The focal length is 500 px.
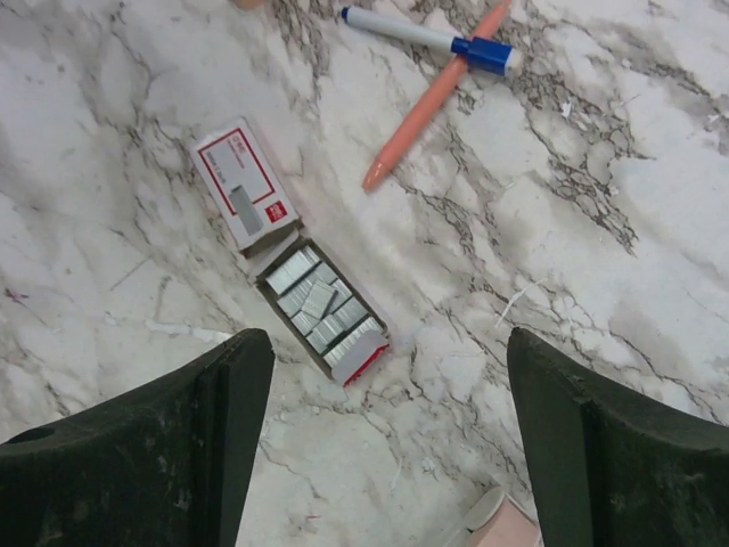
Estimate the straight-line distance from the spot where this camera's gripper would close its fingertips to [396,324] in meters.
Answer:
0.125

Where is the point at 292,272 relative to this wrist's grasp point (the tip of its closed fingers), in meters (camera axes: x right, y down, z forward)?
(-0.046, -0.020, 0.122)

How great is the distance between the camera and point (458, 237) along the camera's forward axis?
0.277 m

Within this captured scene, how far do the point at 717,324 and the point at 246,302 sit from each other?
26.2cm

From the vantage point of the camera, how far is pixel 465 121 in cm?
28.5

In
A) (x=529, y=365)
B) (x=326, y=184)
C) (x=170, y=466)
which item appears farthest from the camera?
(x=326, y=184)

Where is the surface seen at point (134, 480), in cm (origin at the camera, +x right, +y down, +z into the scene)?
(-3.5, 3.2, 7.8)

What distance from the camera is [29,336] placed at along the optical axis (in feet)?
0.960

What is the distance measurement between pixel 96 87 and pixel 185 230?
0.350ft

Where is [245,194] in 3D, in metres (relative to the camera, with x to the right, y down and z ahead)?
(-0.064, -0.043, 0.275)

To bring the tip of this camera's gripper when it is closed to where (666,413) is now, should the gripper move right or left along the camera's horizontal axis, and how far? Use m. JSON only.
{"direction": "right", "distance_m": 0.044}

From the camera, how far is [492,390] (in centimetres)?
26.4

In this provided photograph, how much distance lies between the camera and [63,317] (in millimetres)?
292

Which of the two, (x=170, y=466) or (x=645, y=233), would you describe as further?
(x=645, y=233)

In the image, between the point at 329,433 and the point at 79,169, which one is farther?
the point at 79,169

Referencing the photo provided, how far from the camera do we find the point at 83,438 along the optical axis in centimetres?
7.3

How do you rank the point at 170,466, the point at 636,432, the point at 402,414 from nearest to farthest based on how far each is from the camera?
1. the point at 636,432
2. the point at 170,466
3. the point at 402,414

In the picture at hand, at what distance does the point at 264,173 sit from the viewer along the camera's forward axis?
27.6cm

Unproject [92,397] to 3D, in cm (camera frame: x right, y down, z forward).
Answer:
(-15.0, 6.9, 28.4)

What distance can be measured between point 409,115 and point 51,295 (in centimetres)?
22.8

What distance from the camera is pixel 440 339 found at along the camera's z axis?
270 mm

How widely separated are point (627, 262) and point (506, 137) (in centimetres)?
9.9

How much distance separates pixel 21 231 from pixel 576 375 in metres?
0.319

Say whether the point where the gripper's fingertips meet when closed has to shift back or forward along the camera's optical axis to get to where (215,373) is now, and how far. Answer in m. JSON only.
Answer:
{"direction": "back", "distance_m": 0.039}

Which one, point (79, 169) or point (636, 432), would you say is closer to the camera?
point (636, 432)

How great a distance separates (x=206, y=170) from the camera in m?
0.279

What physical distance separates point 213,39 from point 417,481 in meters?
0.283
